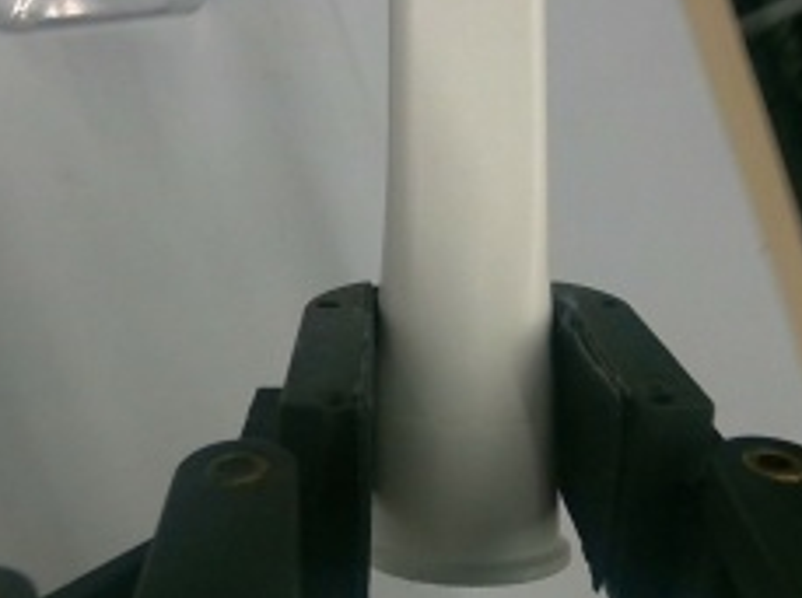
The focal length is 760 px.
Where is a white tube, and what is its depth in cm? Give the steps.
Location: (467, 498)
Opposite edges: (386, 234), (544, 234)
Size in the image = 544 - 386 = 158 px
Actual size ≈ 2.0 cm
Distance = focal length * actual size / size in the image = 760 * 2.0 / 158 = 9.6 cm
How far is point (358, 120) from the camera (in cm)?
23.1
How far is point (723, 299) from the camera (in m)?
0.334
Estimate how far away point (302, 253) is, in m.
0.212
